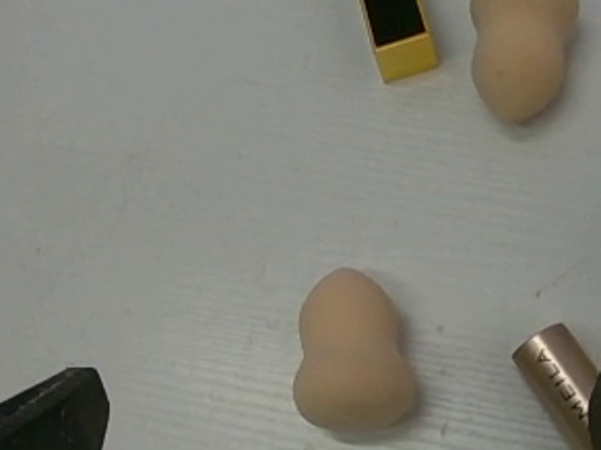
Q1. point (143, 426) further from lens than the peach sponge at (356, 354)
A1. yes

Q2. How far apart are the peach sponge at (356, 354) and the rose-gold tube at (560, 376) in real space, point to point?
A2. 6.4 cm

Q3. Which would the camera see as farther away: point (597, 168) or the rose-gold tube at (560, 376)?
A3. point (597, 168)

